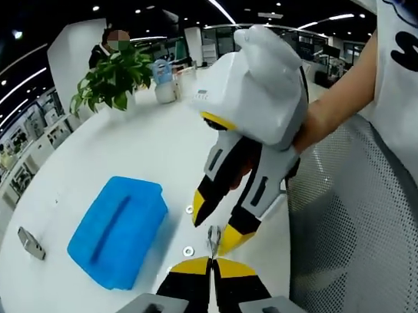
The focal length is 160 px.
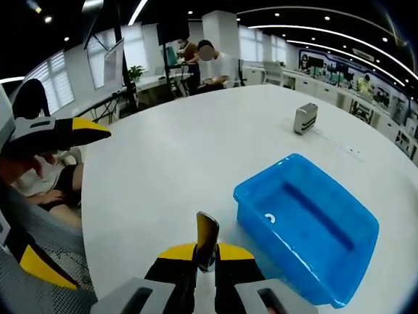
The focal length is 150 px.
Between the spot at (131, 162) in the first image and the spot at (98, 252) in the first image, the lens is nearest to the spot at (98, 252) in the first image.
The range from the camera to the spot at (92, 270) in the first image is 133 millimeters.
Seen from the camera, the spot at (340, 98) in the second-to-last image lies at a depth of 123 millimeters.
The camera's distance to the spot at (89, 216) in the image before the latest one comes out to 203 millimeters.
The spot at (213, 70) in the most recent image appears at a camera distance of 1835 millimeters.
